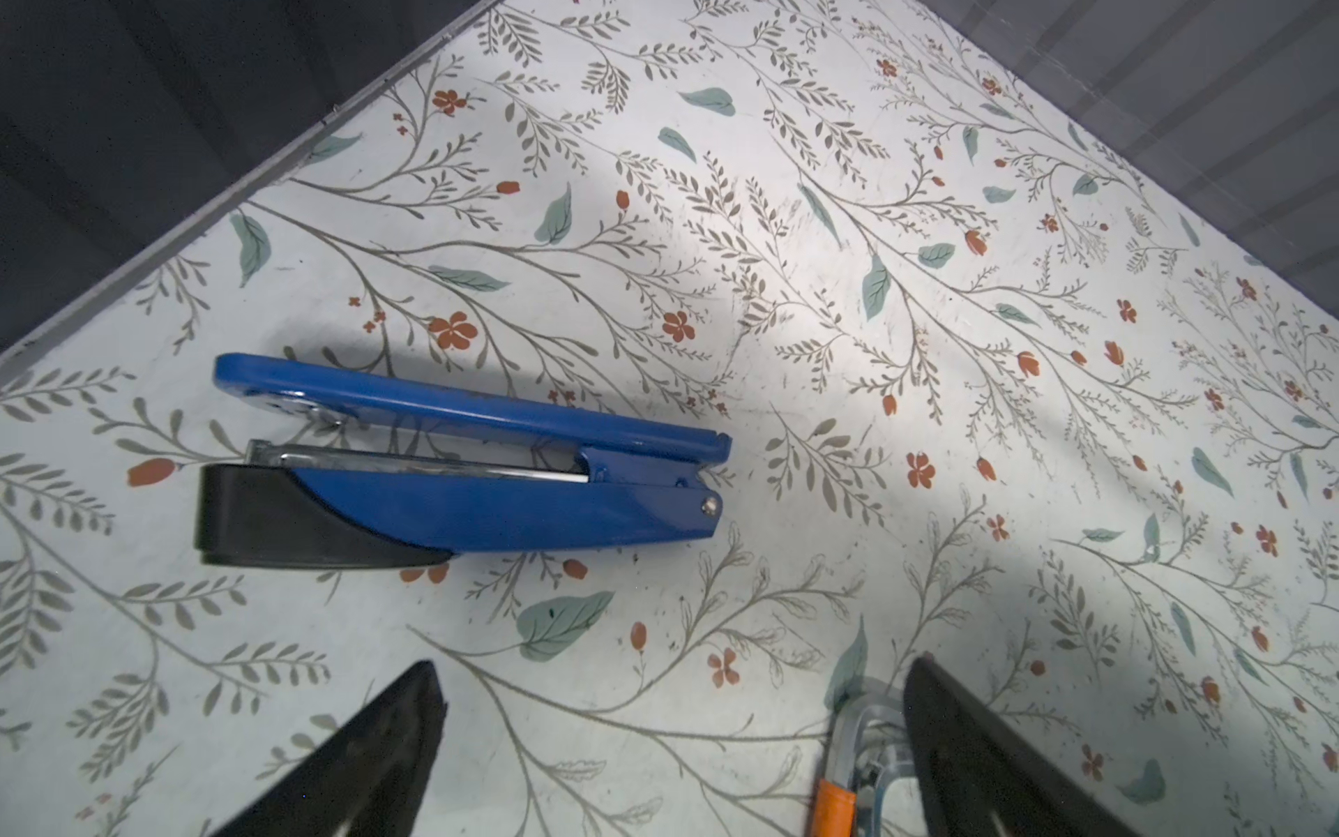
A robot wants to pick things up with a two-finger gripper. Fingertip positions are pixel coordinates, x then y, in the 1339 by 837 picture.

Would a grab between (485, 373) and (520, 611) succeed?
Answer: Yes

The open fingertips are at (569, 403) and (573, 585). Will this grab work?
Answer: Yes

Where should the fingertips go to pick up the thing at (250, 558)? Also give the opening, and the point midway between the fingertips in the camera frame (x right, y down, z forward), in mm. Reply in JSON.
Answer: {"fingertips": [[475, 610], [513, 392]], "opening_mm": 69, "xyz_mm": [-59, 24, 158]}

